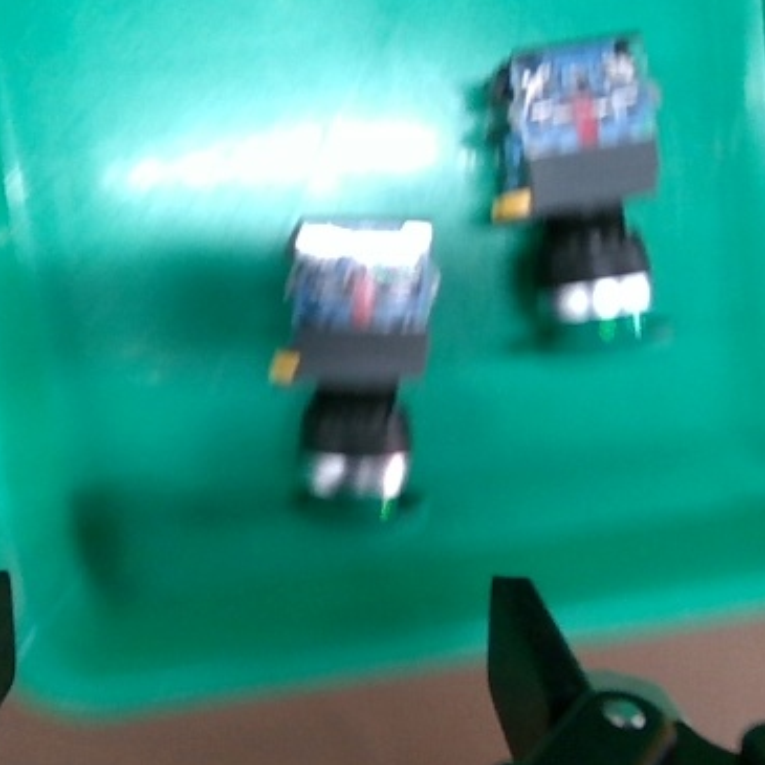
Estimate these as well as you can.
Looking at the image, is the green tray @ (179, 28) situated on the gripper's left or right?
Left.

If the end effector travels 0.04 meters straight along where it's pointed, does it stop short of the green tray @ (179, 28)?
Yep.

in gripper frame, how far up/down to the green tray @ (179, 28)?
0.127 meters up.

